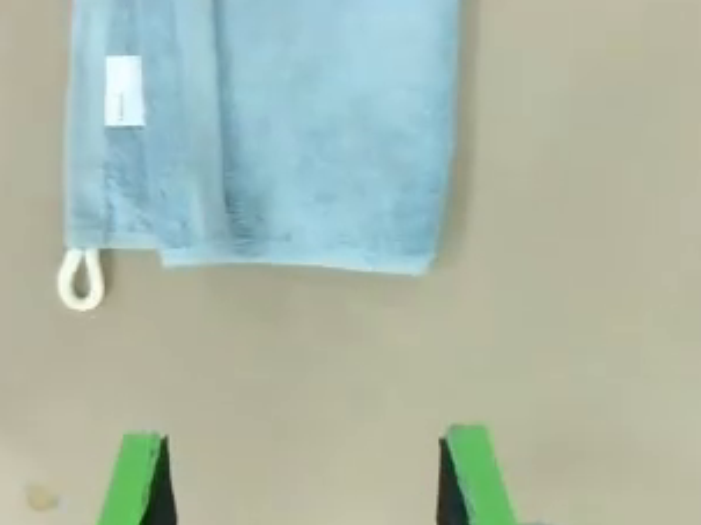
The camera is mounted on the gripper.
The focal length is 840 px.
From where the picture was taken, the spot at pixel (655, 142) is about 33.9 centimetres away.
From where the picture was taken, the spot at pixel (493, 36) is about 34.0 centimetres away.
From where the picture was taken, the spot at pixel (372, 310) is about 36.6 centimetres away.
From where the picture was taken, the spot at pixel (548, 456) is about 36.7 centimetres away.
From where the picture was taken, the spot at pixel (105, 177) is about 37.1 centimetres away.
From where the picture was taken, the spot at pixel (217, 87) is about 35.7 centimetres away.
